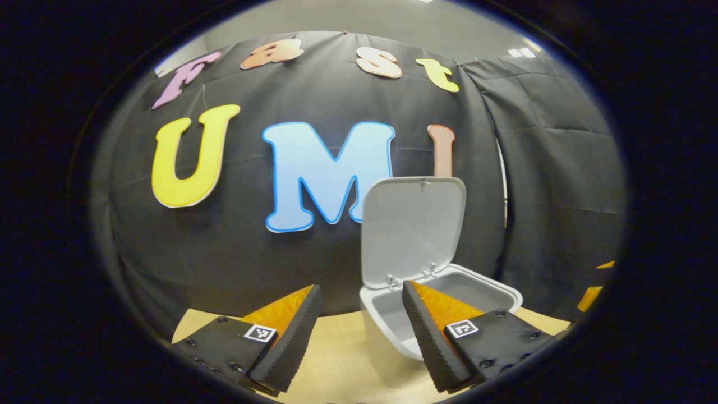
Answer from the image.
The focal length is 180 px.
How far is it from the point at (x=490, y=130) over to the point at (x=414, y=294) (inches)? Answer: Approximately 42.2 inches.
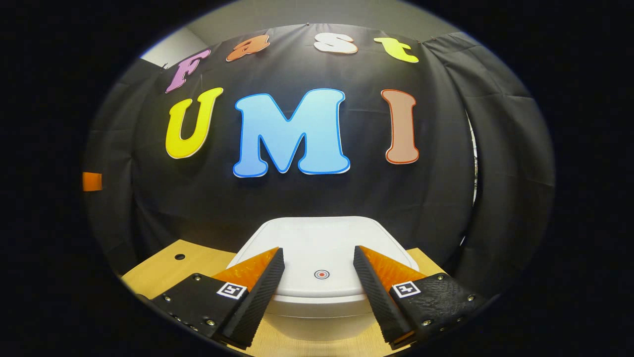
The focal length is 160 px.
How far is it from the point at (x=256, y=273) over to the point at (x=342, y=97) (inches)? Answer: Approximately 20.2 inches.
